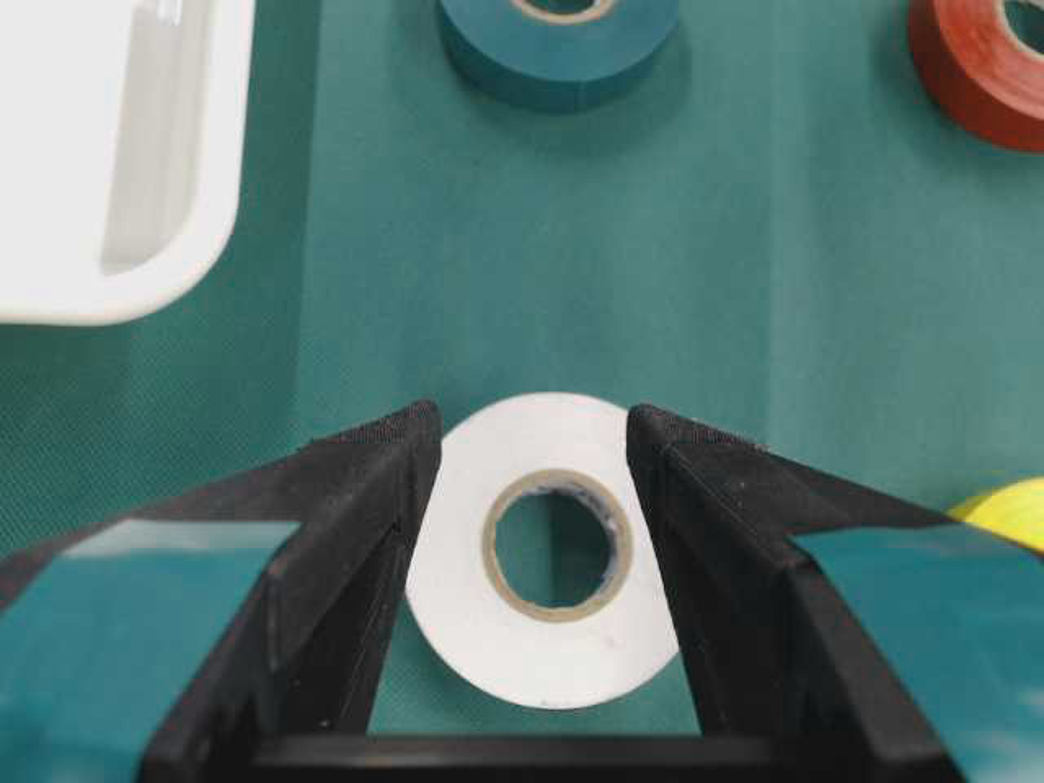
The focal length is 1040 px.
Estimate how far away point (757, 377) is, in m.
0.29
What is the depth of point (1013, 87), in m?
0.29
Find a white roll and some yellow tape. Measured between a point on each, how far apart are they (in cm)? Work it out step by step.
White roll: pixel (534, 444), depth: about 26.0 cm
Yellow tape: pixel (1008, 513), depth: about 26.4 cm
Gap across the image: about 12.3 cm
Depth gap = 26.4 - 26.0 = 0.4 cm
Total distance = sqrt(gap across the image^2 + depth gap^2) = sqrt(12.3^2 + 0.4^2) = 12.3 cm
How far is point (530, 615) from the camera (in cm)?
25.0
